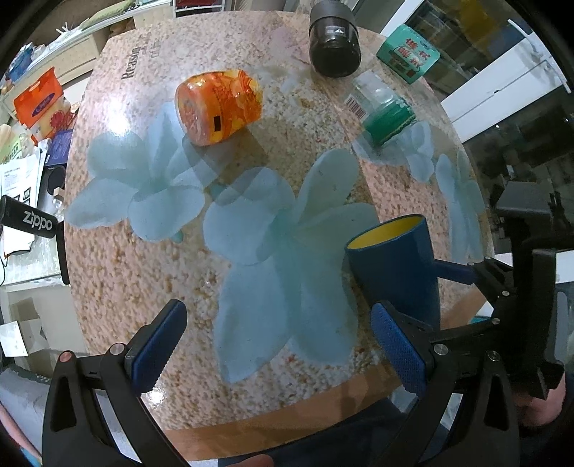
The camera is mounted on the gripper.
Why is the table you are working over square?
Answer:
The table isn't square; it has a round top.
Which one is less deep in the scene, the orange jar near 218,107 or the spot near 383,107? Tell me briefly.
Answer:
It's the orange jar.
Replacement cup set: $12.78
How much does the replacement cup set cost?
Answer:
The replacement cup set costs $12.78.
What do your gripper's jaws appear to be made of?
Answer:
They look like they are made of black plastic or rubber.
Compute the norm of the vector from the point at 456,296 to the dark blue cup near 395,266. Report lengths in mm. No need to be exact. Tell me briefly.
Answer:
Approximately 208 mm.
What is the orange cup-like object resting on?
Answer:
The round floral table
